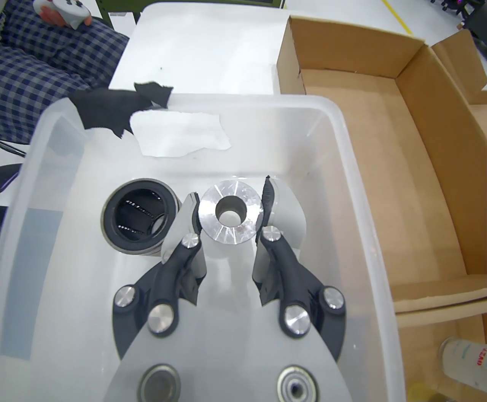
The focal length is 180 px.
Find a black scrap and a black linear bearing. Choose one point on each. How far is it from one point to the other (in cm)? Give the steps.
Black scrap: at (111, 109), depth ≈ 11.7 cm
Black linear bearing: at (138, 217), depth ≈ 14.7 cm
Offset across the image ≈ 7.5 cm
Depth offset = 14.7 - 11.7 = 3.0 cm
Total distance = √(offset across the image² + depth offset²) = √(7.5² + 3.0²) = 8.1 cm
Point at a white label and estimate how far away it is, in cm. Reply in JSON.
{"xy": [179, 133], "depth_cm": 14.1}
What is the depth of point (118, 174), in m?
0.18
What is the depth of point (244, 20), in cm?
31.8
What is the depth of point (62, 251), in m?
0.12
